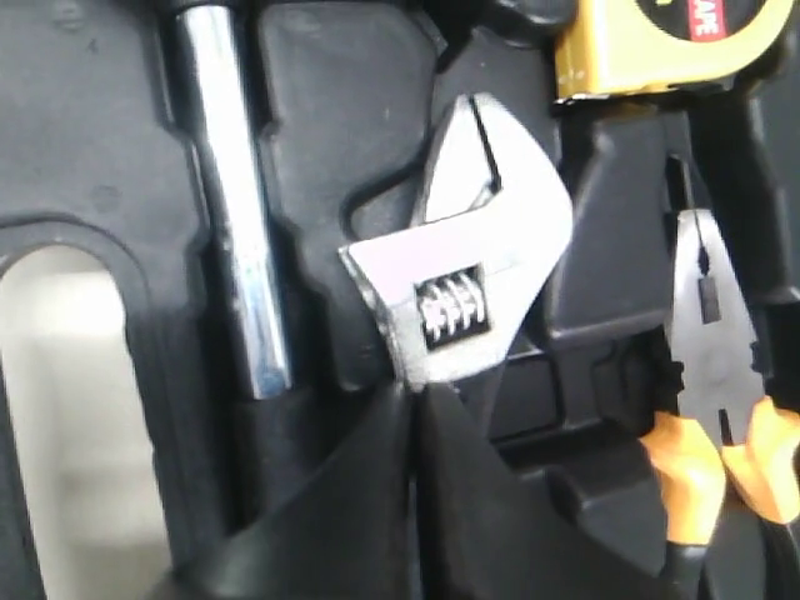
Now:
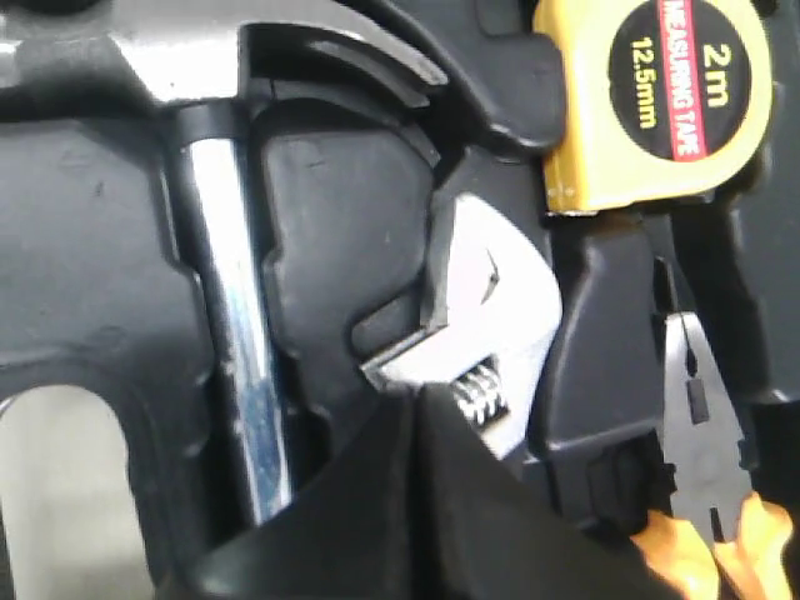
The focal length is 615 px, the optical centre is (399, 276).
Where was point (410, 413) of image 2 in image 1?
on the gripper
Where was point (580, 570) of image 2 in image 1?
on the gripper
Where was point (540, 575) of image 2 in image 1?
on the gripper
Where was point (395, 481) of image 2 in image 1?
on the gripper
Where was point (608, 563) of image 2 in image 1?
on the gripper
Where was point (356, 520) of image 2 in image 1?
on the gripper
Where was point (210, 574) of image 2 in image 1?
on the gripper
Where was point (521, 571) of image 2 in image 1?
on the gripper
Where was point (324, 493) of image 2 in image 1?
on the gripper
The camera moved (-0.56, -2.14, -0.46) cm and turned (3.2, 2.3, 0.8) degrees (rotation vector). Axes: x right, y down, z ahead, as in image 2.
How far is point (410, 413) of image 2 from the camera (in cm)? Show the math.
Match in image 1: it moves with the camera, so can't triangulate
Depth by eye ≈ 10.1 cm
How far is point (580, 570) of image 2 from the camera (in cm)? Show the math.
Match in image 1: it moves with the camera, so can't triangulate
Depth by eye ≈ 5.9 cm
